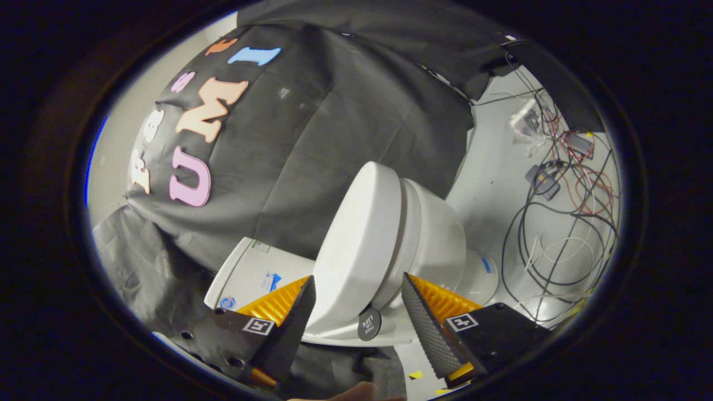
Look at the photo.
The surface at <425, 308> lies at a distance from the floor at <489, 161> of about 67.0cm.
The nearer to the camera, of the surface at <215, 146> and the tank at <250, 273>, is the tank at <250, 273>.
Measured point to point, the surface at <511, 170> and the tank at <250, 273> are 85.9cm apart.
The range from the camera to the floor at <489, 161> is 52.7cm.
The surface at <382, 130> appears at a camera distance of 68.0cm.
